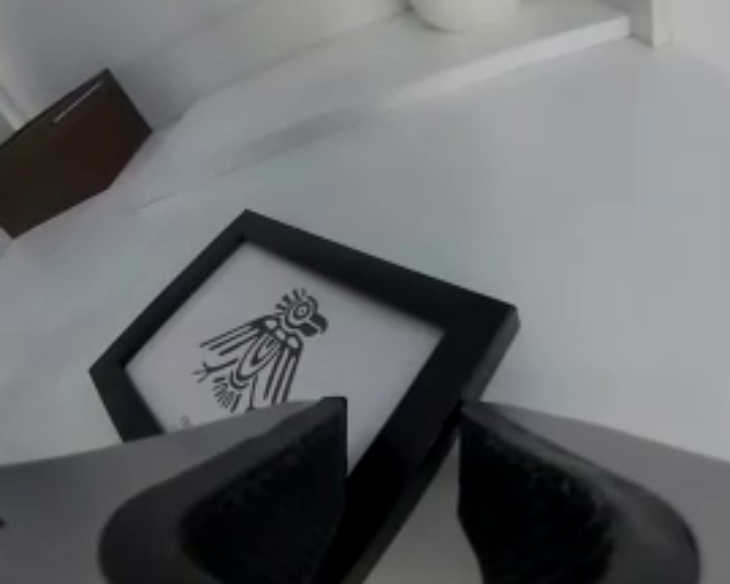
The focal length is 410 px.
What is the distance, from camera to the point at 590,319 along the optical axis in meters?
0.123

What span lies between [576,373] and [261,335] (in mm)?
111

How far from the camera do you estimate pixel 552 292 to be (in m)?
0.135

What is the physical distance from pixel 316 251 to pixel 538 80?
0.172 metres

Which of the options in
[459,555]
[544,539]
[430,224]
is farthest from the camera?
[430,224]

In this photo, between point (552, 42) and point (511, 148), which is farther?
point (552, 42)

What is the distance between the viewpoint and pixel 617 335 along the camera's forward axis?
0.116m

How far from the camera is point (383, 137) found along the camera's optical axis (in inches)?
9.27

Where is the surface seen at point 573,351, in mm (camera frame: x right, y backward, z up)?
(64, -120, -21)

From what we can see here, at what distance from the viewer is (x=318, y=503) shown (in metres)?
0.106

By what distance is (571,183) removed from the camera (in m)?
0.157

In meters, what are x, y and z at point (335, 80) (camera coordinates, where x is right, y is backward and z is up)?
(-0.027, -0.295, 0.165)

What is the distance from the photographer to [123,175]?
402 millimetres

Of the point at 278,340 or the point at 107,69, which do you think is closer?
the point at 278,340

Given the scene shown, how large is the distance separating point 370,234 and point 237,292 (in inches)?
2.53

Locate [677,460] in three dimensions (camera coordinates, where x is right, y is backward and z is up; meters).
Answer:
(0.060, -0.068, -0.037)

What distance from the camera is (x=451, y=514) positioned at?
115 mm

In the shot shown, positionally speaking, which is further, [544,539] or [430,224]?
[430,224]

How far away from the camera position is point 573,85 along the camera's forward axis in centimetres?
19.4

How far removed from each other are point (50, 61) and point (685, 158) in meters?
0.649

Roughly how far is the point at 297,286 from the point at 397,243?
0.158ft

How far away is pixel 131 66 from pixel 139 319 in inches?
15.53

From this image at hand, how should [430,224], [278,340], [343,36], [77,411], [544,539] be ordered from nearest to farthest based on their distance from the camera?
[544,539] < [278,340] < [430,224] < [77,411] < [343,36]
